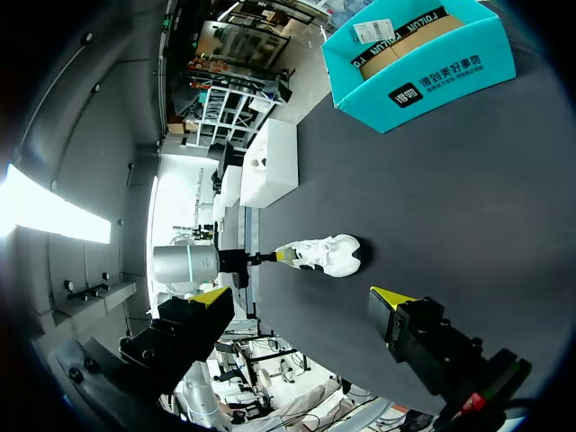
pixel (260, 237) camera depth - 107.3 cm
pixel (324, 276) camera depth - 56.1 cm
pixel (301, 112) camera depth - 241.2 cm
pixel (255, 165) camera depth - 97.7 cm
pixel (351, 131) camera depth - 49.3 cm
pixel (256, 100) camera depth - 293.7 cm
